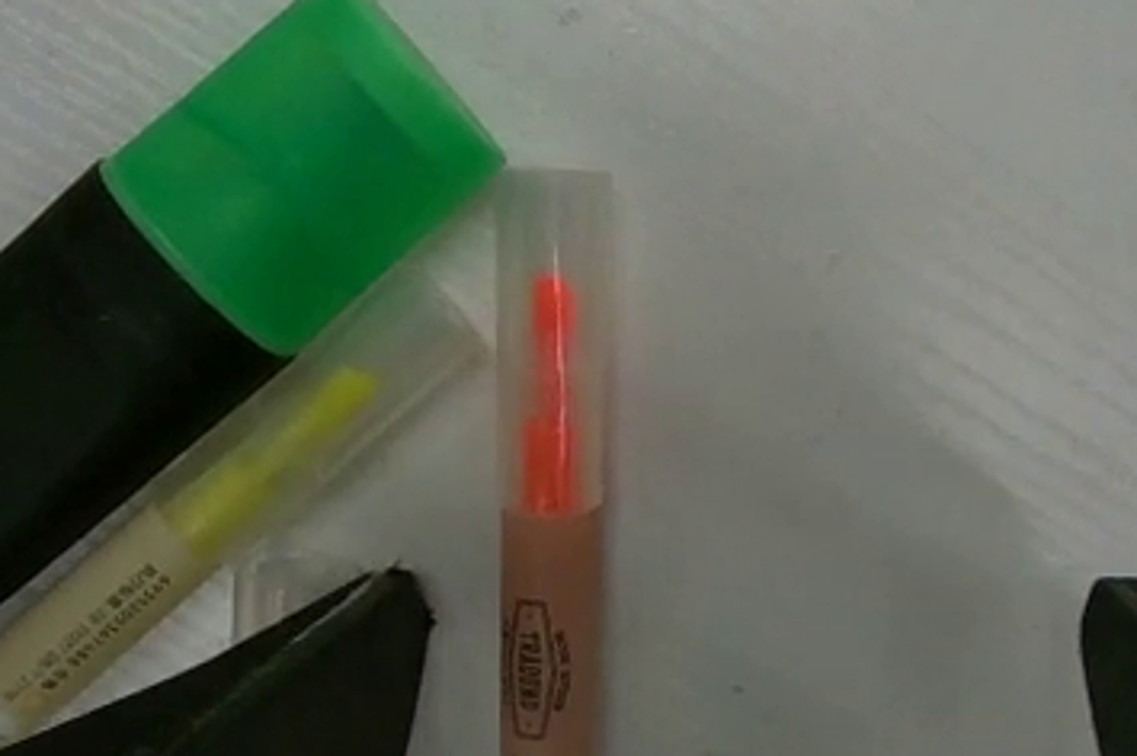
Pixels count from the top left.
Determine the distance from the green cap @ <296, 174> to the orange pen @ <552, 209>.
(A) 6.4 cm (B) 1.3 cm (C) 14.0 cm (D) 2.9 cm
(D) 2.9 cm
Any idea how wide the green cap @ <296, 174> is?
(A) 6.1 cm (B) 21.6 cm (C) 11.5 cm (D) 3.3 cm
(D) 3.3 cm
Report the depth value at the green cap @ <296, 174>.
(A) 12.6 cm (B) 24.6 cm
(A) 12.6 cm
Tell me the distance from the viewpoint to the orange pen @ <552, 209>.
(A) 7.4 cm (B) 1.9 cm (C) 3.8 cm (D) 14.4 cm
(D) 14.4 cm
